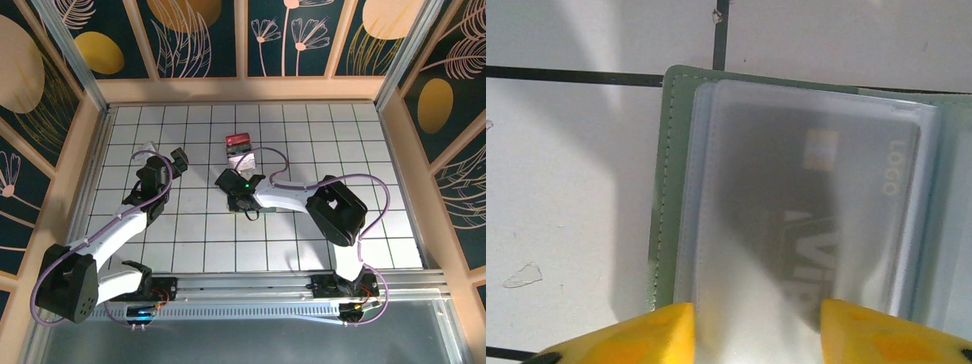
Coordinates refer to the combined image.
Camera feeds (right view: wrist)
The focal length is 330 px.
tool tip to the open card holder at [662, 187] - 5.1cm
